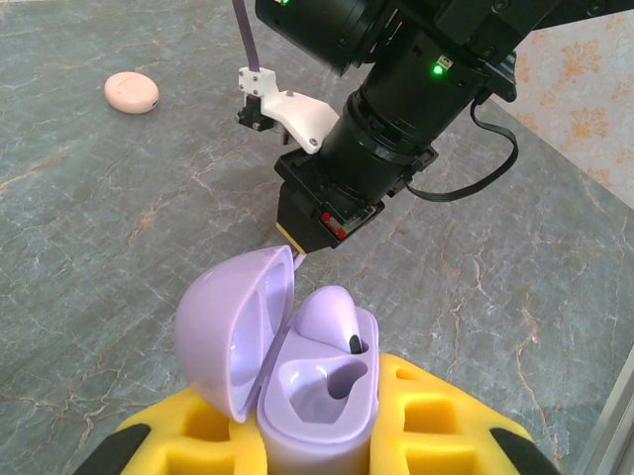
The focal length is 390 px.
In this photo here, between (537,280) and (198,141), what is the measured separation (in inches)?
14.86

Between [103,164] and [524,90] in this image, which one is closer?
[103,164]

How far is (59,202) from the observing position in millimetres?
308

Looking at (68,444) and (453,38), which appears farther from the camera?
(68,444)

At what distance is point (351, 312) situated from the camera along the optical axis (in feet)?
0.272

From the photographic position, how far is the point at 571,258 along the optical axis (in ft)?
1.448

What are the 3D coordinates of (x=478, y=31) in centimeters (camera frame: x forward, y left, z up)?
(16.5, -7.1, 8.8)

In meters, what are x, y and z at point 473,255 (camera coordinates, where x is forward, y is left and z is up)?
(0.400, -0.165, -0.018)

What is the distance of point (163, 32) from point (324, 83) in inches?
8.29

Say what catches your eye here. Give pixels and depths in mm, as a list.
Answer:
- lid (233, 332): 58 mm
- lilac case (319, 396): 71 mm
- table (89, 247): 292 mm

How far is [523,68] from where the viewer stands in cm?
62.2

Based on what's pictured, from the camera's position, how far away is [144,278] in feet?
0.954

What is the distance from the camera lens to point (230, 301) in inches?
2.51

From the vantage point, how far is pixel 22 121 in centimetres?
34.4

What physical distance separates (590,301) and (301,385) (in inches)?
17.81

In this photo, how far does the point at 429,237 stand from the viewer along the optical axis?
1.310ft

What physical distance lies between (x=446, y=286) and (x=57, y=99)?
41.1cm

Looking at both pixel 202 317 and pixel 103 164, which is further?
pixel 103 164
